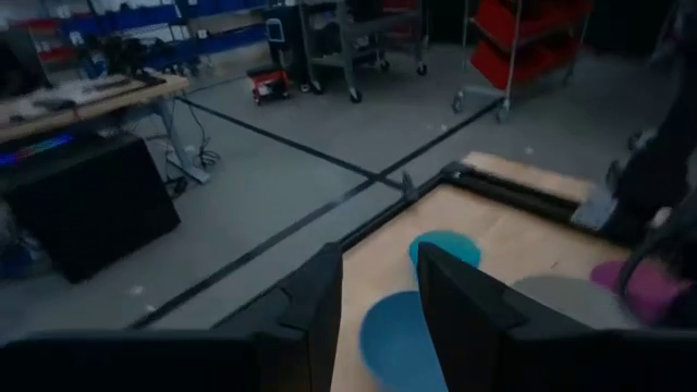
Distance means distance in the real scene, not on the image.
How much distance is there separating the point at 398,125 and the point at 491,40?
992 mm

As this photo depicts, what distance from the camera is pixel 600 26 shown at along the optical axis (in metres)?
3.682

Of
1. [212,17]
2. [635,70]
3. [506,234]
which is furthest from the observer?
[212,17]

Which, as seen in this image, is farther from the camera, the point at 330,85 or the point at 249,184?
the point at 330,85

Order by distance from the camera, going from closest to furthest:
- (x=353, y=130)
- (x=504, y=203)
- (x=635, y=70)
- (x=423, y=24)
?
(x=504, y=203)
(x=353, y=130)
(x=635, y=70)
(x=423, y=24)

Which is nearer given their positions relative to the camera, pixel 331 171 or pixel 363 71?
pixel 331 171

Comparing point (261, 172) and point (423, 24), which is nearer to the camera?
point (261, 172)

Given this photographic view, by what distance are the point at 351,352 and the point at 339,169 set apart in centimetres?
203.2

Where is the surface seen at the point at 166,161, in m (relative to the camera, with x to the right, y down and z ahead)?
(-1.430, -0.292, 2.713)

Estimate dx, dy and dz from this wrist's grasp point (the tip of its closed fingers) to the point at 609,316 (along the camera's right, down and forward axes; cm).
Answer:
(33.1, 13.5, 35.1)

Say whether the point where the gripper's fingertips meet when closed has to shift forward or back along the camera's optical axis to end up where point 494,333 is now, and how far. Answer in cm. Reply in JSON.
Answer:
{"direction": "back", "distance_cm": 4.7}

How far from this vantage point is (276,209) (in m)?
2.159

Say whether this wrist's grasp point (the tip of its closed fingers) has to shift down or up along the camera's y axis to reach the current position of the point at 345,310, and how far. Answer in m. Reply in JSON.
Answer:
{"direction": "down", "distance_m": 0.159}

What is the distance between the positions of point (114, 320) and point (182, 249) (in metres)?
0.472

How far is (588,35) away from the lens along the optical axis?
3.783 metres

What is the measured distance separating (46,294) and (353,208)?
1.650 metres

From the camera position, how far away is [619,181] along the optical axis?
57.8 cm

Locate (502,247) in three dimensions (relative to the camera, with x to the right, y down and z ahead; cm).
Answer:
(27.8, 8.9, 64.4)

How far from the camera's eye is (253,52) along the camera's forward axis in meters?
5.477

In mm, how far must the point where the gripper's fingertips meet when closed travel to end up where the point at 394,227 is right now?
627

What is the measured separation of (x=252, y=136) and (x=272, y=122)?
1.038ft

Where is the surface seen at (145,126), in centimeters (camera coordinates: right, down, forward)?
(-155.1, -54.8, 264.1)

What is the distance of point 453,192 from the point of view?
0.809 metres

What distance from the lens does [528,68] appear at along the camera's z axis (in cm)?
285.0

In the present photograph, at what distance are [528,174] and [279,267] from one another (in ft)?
4.132

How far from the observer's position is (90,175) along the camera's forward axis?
5.598 ft

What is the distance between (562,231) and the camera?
66.1cm
